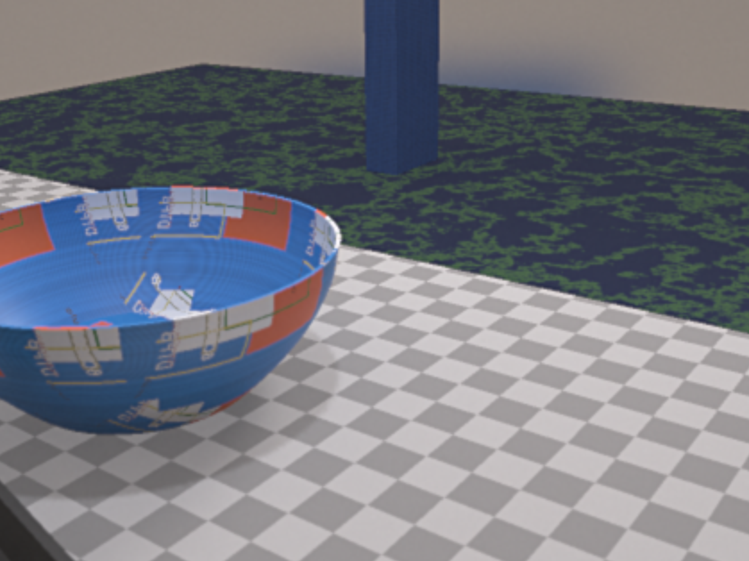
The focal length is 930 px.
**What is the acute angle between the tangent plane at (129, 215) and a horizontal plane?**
73°

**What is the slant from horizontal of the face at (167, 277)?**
51°

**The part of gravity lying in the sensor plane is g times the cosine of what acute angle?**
21°

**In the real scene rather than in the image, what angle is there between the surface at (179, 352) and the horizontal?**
72°

